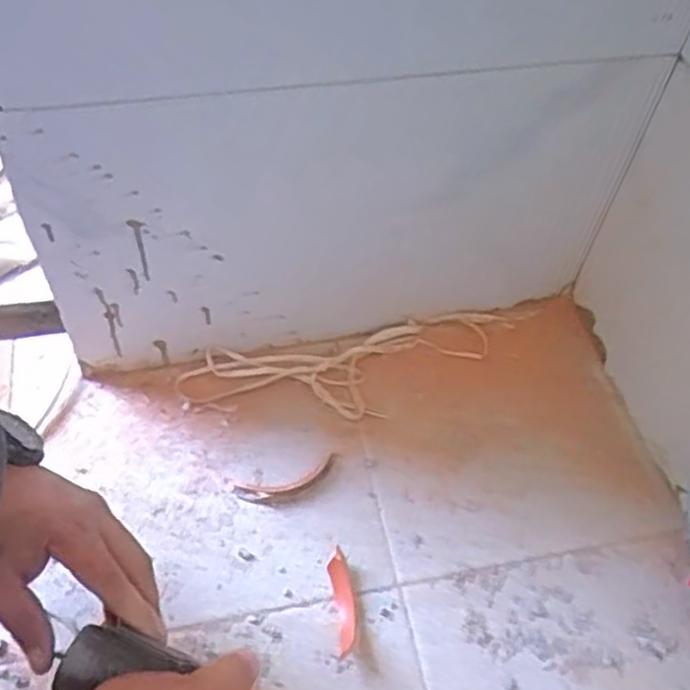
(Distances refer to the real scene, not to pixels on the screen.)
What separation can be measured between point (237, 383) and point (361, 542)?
193 millimetres

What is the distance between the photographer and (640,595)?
58.6 cm

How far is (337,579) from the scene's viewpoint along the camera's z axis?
1.844 feet

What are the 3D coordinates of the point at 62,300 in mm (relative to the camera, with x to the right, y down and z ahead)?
(-229, -36, 598)

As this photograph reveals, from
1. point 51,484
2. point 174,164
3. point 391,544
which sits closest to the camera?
point 51,484

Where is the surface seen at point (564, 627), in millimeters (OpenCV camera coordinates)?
(173, 223, 569)

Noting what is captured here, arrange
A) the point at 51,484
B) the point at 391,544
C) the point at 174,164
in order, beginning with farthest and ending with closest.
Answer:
the point at 391,544 → the point at 174,164 → the point at 51,484

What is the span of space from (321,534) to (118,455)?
7.51 inches

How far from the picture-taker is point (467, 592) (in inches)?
22.89

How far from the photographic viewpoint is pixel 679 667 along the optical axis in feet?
1.82

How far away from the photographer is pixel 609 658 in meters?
0.56

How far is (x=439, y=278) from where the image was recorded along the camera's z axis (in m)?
0.71

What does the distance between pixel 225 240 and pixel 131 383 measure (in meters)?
0.18

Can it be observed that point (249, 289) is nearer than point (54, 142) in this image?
No

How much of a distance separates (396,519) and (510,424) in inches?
5.94

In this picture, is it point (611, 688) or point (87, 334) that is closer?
point (611, 688)

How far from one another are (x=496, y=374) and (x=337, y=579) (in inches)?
10.66

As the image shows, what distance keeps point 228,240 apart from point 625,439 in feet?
1.33

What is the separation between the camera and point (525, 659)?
55.2 cm

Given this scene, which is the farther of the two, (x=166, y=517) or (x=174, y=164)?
(x=166, y=517)

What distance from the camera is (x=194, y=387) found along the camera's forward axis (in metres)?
0.68

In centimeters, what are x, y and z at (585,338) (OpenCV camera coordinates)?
(24.7, -0.7, 74.6)

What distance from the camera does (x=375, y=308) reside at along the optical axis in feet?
2.32
